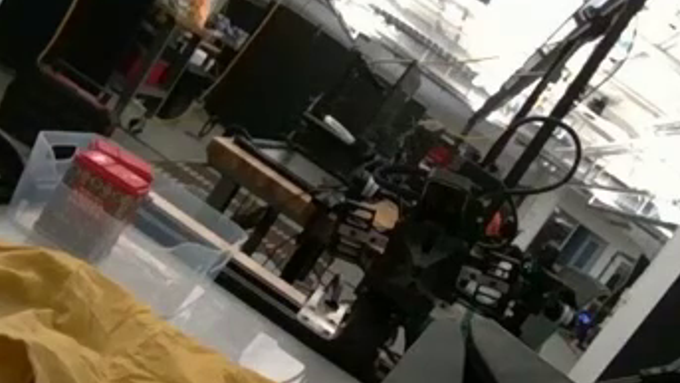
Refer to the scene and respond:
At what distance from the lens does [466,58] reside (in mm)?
4785

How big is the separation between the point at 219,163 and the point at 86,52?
2.27 metres

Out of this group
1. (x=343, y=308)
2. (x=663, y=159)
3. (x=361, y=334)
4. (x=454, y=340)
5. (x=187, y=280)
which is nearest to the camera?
(x=454, y=340)

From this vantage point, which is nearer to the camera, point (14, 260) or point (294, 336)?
point (14, 260)

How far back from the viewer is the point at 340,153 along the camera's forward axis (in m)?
3.12

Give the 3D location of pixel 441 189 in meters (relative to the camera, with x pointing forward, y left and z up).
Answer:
(0.622, -0.099, 0.002)

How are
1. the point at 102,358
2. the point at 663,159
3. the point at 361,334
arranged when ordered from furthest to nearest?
the point at 663,159
the point at 361,334
the point at 102,358

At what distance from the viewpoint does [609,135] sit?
14.804 feet

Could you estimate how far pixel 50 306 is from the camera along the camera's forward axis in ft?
1.61

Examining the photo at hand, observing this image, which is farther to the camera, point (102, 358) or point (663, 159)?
point (663, 159)

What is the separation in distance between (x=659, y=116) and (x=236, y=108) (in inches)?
114.76

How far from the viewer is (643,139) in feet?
14.60

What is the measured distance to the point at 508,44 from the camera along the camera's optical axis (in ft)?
15.52

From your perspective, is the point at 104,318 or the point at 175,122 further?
the point at 175,122

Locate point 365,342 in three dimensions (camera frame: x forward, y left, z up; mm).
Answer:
(763, -32, -181)

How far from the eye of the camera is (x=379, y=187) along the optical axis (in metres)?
1.67

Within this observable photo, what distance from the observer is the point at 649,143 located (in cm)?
443.6

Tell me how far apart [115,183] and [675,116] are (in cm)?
457.6

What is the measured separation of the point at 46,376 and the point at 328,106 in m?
3.29

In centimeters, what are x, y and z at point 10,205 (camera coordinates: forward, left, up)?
(61.6, 29.6, -1.4)

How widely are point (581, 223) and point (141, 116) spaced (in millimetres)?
3384

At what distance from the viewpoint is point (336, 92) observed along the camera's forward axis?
11.935 feet

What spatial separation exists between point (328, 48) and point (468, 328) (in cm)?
391.1
